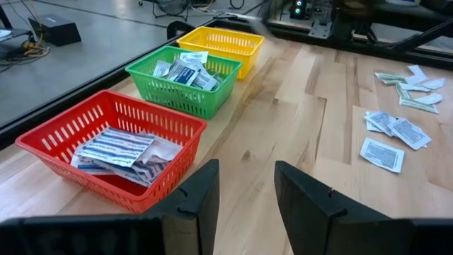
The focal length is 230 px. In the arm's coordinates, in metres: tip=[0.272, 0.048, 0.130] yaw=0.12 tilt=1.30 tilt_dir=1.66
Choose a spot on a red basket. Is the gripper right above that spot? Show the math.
Red basket: pixel (114, 110)
Going straight down, the gripper lands: below the image
Gap right in the image ≈ -0.153 m
Gap up in the image ≈ 0.181 m
Image right, in the arm's axes = (cos(yaw), sin(yaw)) = (cos(0.12), sin(0.12)) = (0.993, 0.120)
Image up, in the arm's axes = (-sin(yaw), cos(yaw)) = (-0.120, 0.993)
Move = gap right × image right + gap up × image up = -0.153 × (0.993, 0.120) + 0.181 × (-0.120, 0.993) = (-0.174, 0.161) m
Target = tip + move = (0.272, 0.048) + (-0.174, 0.161) = (0.098, 0.209) m
Distance to move = √((-0.174)² + 0.161²) = 0.237 m
Lined up (within 0.02 m)? 0.237 ≥ 0.02, so no
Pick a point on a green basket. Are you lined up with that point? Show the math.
Green basket: pixel (195, 101)
Going straight down, the gripper lands: below the image
Gap right in the image ≈ -0.050 m
Gap up in the image ≈ 0.213 m
Image right, in the arm's axes = (cos(yaw), sin(yaw)) = (cos(0.12), sin(0.12)) = (0.993, 0.120)
Image up, in the arm's axes = (-sin(yaw), cos(yaw)) = (-0.120, 0.993)
Move = gap right × image right + gap up × image up = -0.050 × (0.993, 0.120) + 0.213 × (-0.120, 0.993) = (-0.075, 0.206) m
Target = tip + move = (0.272, 0.048) + (-0.075, 0.206) = (0.197, 0.254) m
Distance to move = √((-0.075)² + 0.206²) = 0.219 m
Lined up (within 0.02 m)? 0.219 ≥ 0.02, so no
